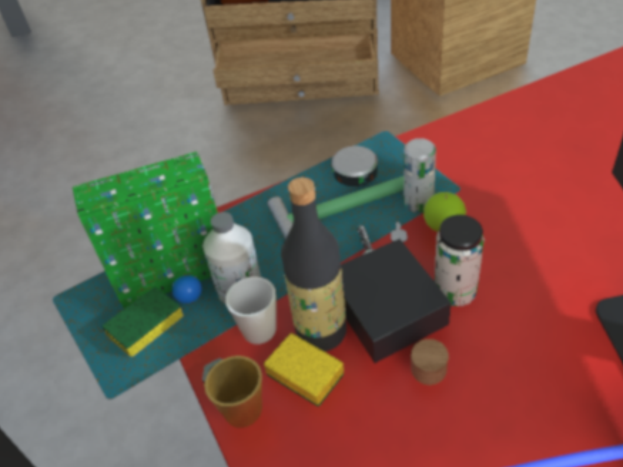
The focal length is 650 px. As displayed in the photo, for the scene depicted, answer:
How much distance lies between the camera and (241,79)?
7.958 feet

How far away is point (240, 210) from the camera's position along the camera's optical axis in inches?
47.17

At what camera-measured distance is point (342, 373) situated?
0.95 metres

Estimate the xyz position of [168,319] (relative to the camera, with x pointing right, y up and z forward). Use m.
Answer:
(-0.208, -0.127, 1.029)

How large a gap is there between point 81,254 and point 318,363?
1507 mm

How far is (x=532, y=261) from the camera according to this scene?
1.05 meters

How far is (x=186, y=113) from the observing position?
272.2 centimetres

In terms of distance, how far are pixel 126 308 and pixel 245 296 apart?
183 mm

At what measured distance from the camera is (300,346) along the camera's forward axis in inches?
37.60

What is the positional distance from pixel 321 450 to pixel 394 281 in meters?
0.26

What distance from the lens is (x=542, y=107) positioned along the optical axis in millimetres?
1329

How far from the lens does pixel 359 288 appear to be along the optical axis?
3.215 ft

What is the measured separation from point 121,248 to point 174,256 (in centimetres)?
8.1

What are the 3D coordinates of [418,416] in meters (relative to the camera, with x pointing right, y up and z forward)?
(0.146, -0.250, 0.895)

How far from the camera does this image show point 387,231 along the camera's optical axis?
3.703 ft

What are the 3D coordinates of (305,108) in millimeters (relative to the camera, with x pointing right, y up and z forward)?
(-22, 510, 2680)
